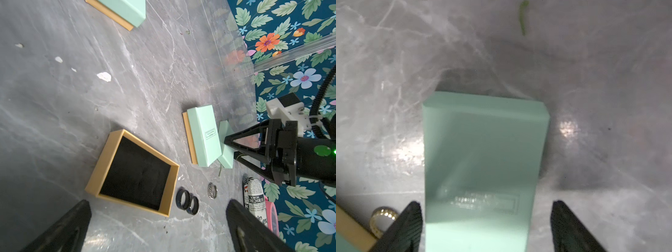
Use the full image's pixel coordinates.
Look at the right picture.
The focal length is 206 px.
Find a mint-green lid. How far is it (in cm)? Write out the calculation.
Location: (482, 171)
Edge pixels: (424, 172), (536, 187)
Size in the image = √((536 − 424)² + (187 − 172)²) = 113 px
True size ≈ 4.8 cm
Depth = focal length × true size ÷ size in the image = 206 × 4.8 ÷ 113 = 8.8 cm
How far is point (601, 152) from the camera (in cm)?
9.9
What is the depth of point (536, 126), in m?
0.080
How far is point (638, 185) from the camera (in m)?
0.102
